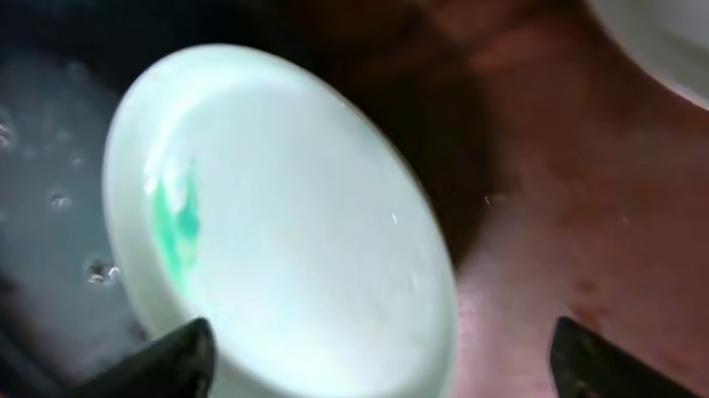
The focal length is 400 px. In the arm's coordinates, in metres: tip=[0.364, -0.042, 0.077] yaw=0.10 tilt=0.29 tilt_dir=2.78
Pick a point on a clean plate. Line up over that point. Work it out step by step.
Clean plate: at (690, 39)
Going straight down, the gripper lands at: (423, 240)
Gap right in the image ≈ 0.081 m
Gap up in the image ≈ 0.075 m
Image right, in the arm's axes = (cos(yaw), sin(yaw)) = (cos(0.10), sin(0.10)) = (0.995, 0.100)
Image up, in the arm's axes = (-sin(yaw), cos(yaw)) = (-0.100, 0.995)
Move = gap right · image right + gap up · image up = 0.081 · (0.995, 0.100) + 0.075 · (-0.100, 0.995) = (0.073, 0.083) m
Target = tip + move = (0.364, -0.042) + (0.073, 0.083) = (0.437, 0.041) m
Distance to move = √(0.073² + 0.083²) = 0.111 m
Already lined up (within 0.02 m)? 0.111 ≥ 0.02, so no
